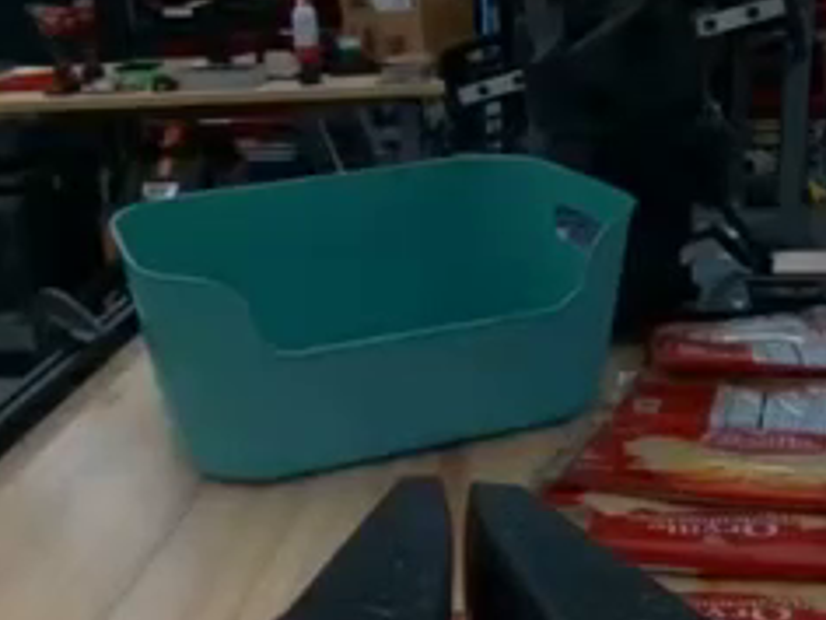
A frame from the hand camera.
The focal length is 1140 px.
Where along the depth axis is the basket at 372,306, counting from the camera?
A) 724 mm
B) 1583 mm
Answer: A)
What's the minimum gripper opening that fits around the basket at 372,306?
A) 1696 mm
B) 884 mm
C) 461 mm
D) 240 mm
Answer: D)
